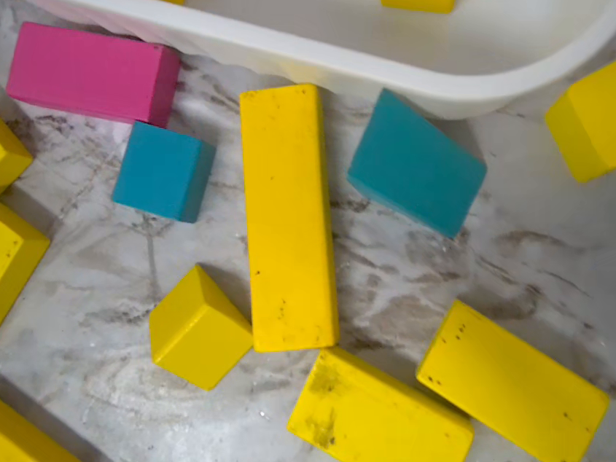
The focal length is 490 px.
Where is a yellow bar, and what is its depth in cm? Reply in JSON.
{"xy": [282, 119], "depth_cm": 18.2}
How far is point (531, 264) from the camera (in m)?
0.186
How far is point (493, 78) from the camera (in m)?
0.127
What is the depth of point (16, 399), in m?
0.197
